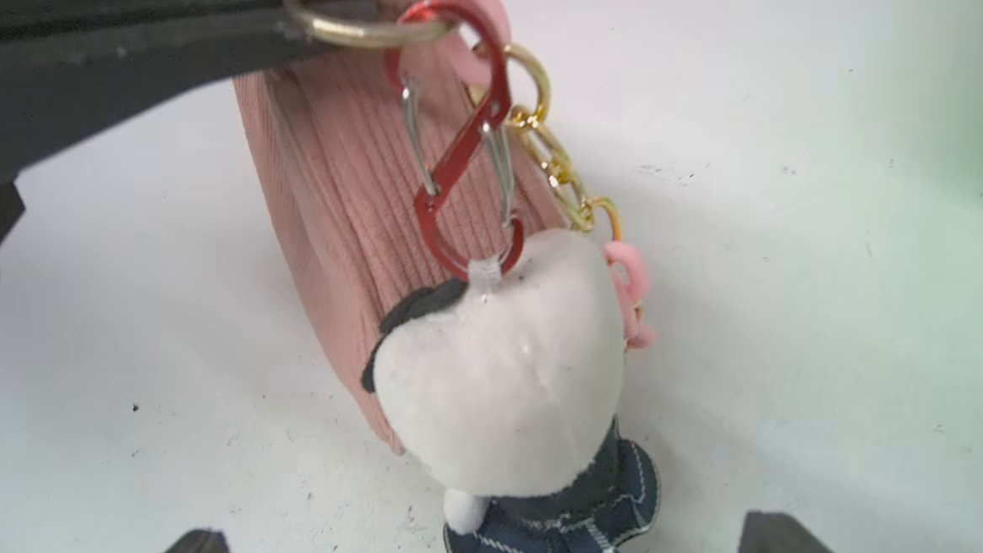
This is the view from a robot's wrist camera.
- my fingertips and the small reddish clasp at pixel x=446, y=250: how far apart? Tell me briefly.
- The distance from the fingertips to the small reddish clasp at pixel x=446, y=250 is 5.3 centimeters.
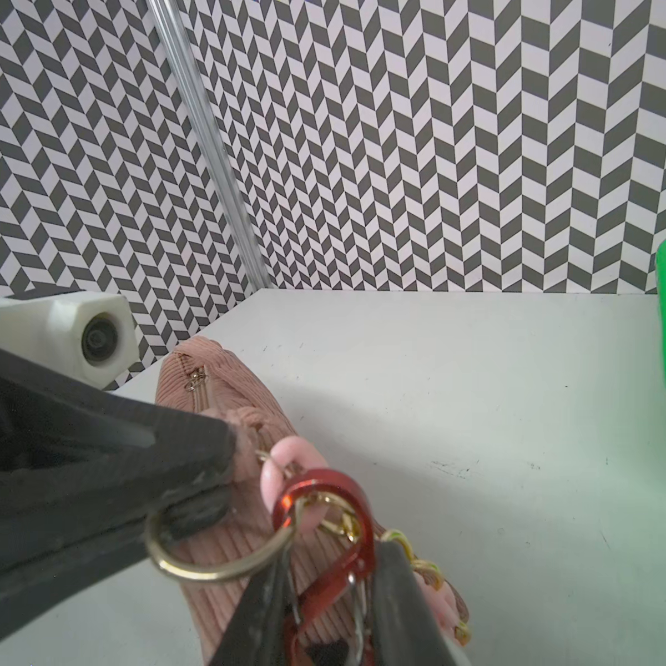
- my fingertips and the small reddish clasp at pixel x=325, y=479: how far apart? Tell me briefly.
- The distance from the fingertips to the small reddish clasp at pixel x=325, y=479 is 2.1 centimeters.
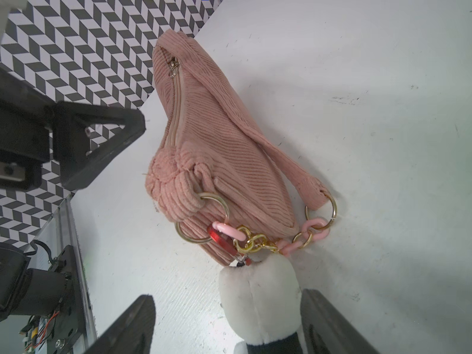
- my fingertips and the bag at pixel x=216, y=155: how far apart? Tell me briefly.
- The distance from the fingertips to the bag at pixel x=216, y=155 is 7.7 centimeters.
